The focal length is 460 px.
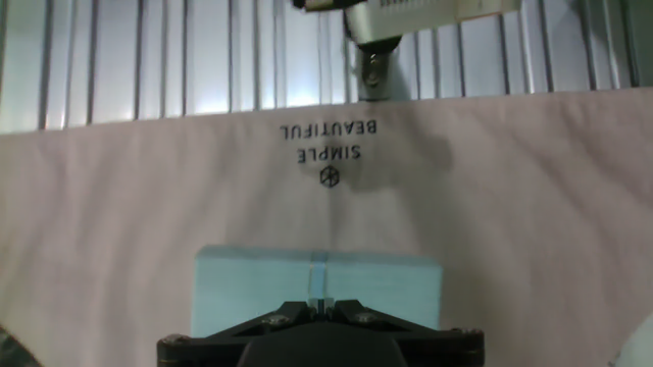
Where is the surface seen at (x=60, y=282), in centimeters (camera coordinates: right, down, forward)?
(-21.3, 8.2, 36.8)

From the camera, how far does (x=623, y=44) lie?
0.424m

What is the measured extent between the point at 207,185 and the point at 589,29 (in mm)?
371

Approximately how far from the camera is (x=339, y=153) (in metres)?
0.394

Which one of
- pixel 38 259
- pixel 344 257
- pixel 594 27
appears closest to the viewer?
pixel 344 257

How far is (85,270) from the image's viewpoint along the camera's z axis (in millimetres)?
370

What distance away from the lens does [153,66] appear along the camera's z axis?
403 mm

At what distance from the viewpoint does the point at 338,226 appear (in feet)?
1.264

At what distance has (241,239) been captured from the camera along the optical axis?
1.246 feet

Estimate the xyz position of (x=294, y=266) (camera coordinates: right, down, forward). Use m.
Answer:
(-0.021, 0.053, 0.281)

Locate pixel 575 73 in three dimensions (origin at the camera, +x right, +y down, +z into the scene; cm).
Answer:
(22.2, -9.5, 41.8)

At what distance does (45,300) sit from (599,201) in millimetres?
463

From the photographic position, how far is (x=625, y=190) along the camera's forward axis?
400 mm

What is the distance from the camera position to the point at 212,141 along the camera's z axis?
390 millimetres

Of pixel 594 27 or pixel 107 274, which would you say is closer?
pixel 107 274

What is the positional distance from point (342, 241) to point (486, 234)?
0.399ft

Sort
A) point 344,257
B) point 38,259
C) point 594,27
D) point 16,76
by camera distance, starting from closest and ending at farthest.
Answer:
point 344,257 → point 38,259 → point 16,76 → point 594,27

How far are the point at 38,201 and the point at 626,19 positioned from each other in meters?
0.541

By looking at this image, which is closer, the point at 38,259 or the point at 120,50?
the point at 38,259

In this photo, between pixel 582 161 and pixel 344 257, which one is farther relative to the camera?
pixel 582 161

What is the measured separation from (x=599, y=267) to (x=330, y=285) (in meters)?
0.252

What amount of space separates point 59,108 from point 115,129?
0.054 meters

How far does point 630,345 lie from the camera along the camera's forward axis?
1.249ft
